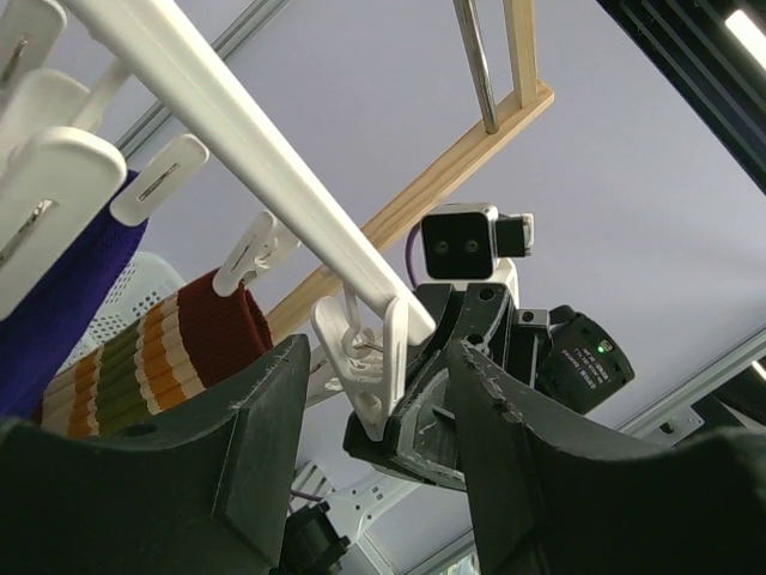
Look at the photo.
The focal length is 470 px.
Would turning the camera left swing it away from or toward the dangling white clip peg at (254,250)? toward
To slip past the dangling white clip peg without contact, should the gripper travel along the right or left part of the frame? right
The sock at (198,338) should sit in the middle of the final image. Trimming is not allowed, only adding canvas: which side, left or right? left
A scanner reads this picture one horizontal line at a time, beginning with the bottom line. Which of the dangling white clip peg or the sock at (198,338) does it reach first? the sock
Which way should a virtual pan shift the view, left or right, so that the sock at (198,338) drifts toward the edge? right
